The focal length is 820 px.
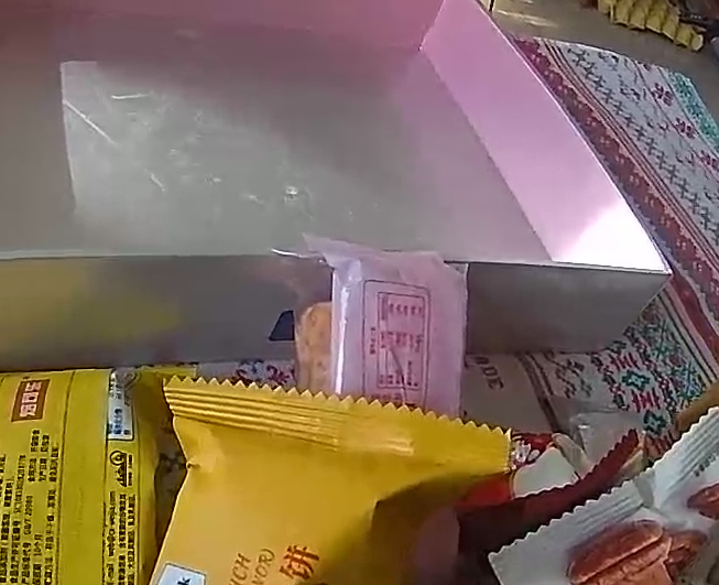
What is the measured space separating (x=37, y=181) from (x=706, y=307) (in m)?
0.291

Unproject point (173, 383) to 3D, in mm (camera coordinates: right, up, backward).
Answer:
(-41, -20, -175)

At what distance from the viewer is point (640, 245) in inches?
11.31

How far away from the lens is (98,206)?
260 mm

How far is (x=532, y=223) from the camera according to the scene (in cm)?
34.0

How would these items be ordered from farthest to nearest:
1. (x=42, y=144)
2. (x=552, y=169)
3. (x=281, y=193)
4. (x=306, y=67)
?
(x=306, y=67) > (x=552, y=169) > (x=281, y=193) > (x=42, y=144)

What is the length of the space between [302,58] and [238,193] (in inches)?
4.23

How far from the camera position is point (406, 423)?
0.165m

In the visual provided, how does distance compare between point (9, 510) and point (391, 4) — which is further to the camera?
point (391, 4)

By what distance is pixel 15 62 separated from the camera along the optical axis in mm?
296

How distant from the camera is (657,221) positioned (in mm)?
397

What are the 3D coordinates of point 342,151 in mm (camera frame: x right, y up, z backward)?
(-6, 57, -327)

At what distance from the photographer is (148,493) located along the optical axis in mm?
170

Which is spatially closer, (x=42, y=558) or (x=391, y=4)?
(x=42, y=558)

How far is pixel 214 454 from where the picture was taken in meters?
0.157

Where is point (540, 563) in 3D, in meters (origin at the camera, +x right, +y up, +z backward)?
(0.044, -0.062, -0.183)

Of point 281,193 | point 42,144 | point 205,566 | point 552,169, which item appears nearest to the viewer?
point 205,566

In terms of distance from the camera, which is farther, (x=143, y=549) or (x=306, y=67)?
(x=306, y=67)

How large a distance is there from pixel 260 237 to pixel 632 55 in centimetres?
135.9

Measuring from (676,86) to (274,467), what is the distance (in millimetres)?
467

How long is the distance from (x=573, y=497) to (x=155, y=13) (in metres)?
0.274

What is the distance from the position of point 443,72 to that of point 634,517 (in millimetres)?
264

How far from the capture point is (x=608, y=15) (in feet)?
4.991
